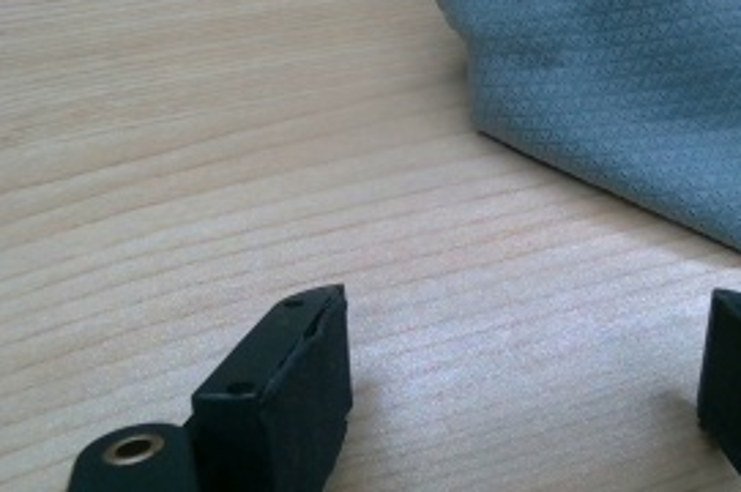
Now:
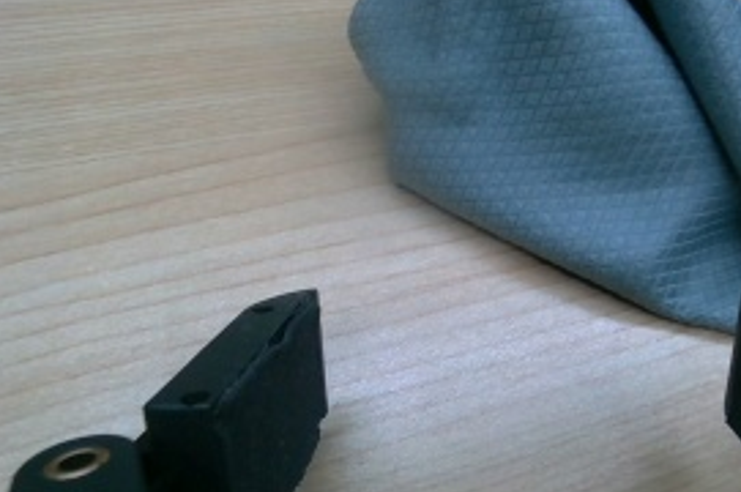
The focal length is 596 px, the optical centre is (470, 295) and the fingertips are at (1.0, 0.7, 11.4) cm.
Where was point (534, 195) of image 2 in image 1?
[623, 135]
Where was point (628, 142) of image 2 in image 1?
[721, 77]
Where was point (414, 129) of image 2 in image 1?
[500, 73]
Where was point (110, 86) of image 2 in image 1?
[198, 47]
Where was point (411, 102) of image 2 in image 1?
[497, 45]
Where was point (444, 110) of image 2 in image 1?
[530, 52]
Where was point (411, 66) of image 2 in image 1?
[497, 8]
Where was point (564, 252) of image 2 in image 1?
[653, 193]
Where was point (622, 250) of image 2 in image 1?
[713, 189]
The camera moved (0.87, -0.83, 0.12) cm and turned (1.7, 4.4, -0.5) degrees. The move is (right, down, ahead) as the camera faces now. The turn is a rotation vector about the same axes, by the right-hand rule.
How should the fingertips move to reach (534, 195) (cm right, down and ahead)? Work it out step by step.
Same point in image 1: (623, 135)
Lens distortion: small
With the camera's turn undone = (623, 135) rotated by (-1.7, -4.4, 0.5) degrees = (575, 157)
Parallax in x = 575 - 534 = 41 px
Pixels from centre = 575 - 470 = 105 px
Depth = (focal length × move right - pixels from centre × move ahead) / parallax = (596 × 0.87 - 105 × 0.12) / 41 = (518.52 - 12.6) / 41 = 505.92 / 41 = 12.3 cm
Right of the camera = (x - centre x) × depth / focal length = (534 - 470) × 12.3 / 596 = 1.3 cm
Down from the camera = (y - centre y) × depth / focal length = (195 - 295) × 12.3 / 596 = -2.1 cm
Offset = (right, down, depth) - fingertips = (1.3, -2.1, 12.3) - (1.0, 0.7, 11.4) = (0.3, -2.8, 0.9) cm
Between the fingers? no
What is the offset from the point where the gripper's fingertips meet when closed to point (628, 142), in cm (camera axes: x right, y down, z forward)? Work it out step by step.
Same point in image 1: (721, 77)
Lens distortion: small
With the camera's turn undone = (721, 77) rotated by (-1.7, -4.4, 0.5) degrees = (668, 105)
Parallax in x = 668 - 628 = 40 px
Pixels from centre = 668 - 470 = 198 px
Depth = (focal length × move right - pixels from centre × move ahead) / parallax = (596 × 0.87 - 198 × 0.12) / 40 = (518.52 - 23.76) / 40 = 494.76 / 40 = 12.4 cm
Right of the camera = (x - centre x) × depth / focal length = (628 - 470) × 12.4 / 596 = 3.3 cm
Down from the camera = (y - centre y) × depth / focal length = (142 - 295) × 12.4 / 596 = -3.2 cm
Offset = (right, down, depth) - fingertips = (3.3, -3.2, 12.4) - (1.0, 0.7, 11.4) = (2.3, -3.9, 1.0) cm
Between the fingers? no
